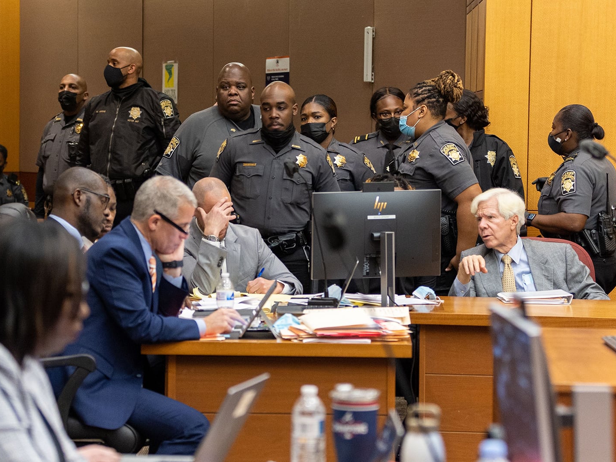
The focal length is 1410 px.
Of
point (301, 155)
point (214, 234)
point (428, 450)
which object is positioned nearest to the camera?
point (428, 450)

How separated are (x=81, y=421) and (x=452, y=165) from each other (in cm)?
345

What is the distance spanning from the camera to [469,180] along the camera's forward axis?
7.29m

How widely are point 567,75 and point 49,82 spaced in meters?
7.41

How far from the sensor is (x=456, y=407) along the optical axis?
523 centimetres

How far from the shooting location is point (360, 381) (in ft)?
14.7

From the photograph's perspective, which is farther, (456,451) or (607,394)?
(456,451)

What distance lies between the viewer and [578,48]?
989 centimetres

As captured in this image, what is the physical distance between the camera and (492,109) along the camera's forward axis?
33.2 feet

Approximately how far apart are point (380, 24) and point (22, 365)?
10.5 metres

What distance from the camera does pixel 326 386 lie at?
450cm

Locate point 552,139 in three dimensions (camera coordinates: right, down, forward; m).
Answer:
(1.48, -0.55, 8.59)

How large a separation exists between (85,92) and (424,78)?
117 inches

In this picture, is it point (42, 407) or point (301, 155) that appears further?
point (301, 155)

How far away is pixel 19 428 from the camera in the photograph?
7.65 ft

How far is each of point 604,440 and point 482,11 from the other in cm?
859

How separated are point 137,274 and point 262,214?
3034mm

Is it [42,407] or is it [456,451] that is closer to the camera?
[42,407]

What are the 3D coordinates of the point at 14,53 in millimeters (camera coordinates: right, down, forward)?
(-3330, -2011, 15967)

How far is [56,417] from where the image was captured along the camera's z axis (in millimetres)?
2716

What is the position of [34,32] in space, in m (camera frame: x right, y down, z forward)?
(-3.04, -2.21, 15.70)

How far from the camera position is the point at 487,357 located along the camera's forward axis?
5.24m

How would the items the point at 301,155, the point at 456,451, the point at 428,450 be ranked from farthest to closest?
the point at 301,155, the point at 456,451, the point at 428,450
